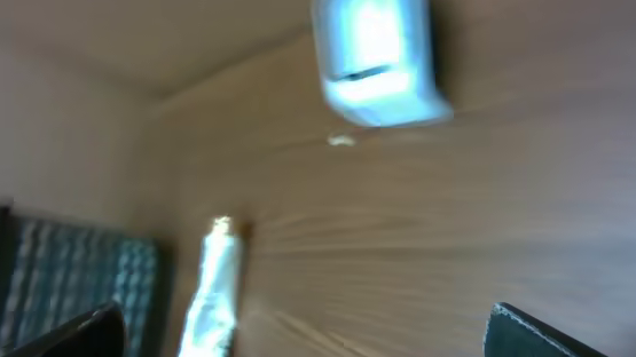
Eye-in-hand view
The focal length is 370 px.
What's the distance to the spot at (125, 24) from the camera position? 642 millimeters from the camera.
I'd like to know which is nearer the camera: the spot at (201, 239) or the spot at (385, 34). The spot at (385, 34) is nearer.
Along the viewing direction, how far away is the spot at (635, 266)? I'd say 223 millimeters.
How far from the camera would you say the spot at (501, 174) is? 291 millimeters, roughly.
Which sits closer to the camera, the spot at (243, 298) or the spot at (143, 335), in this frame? It's the spot at (243, 298).
